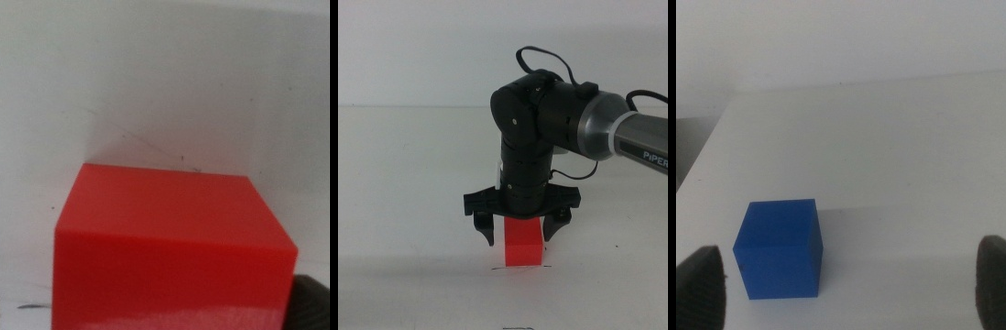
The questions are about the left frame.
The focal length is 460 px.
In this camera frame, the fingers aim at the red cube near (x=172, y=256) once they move up.
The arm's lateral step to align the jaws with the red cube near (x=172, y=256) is 0.7 cm to the right.
